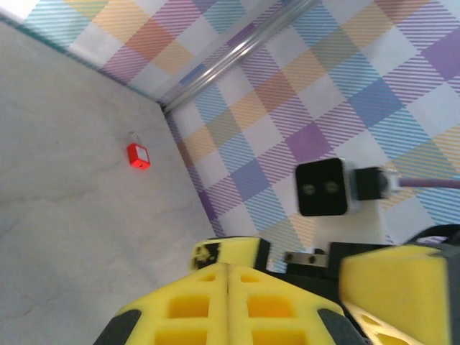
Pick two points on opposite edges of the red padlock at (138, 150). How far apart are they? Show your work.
True size ≈ 3.9 cm
Edge pixels: (128, 153), (146, 149)
Apparent size = √((146 − 128)² + (153 − 149)²) = 18 px
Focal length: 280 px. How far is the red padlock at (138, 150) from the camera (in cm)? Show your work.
Distance from the camera = focal length × true size / apparent size = 280 × 3.9 / 18 = 60.7 cm
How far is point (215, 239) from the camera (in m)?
0.18
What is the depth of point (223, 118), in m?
0.82
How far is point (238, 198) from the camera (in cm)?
76.7
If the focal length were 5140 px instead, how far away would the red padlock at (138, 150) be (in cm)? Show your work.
Distance from the camera = focal length × true size / apparent size = 5140 × 3.9 / 18 = 1113.7 cm
